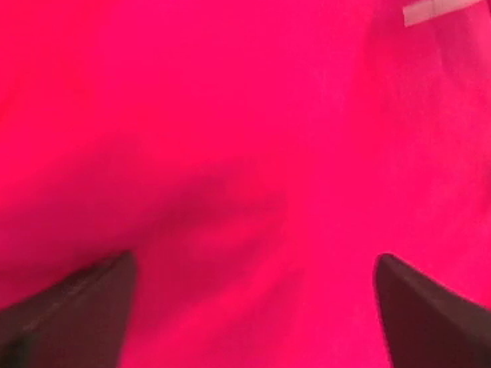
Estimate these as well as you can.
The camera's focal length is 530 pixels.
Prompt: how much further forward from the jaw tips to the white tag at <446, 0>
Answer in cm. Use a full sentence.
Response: Measured along the approach axis, the fingertips are short of the white tag at <446, 0> by 9.1 cm.

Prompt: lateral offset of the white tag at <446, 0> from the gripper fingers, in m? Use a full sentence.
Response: The side offset from the fingertips to the white tag at <446, 0> works out to 0.069 m to the right.

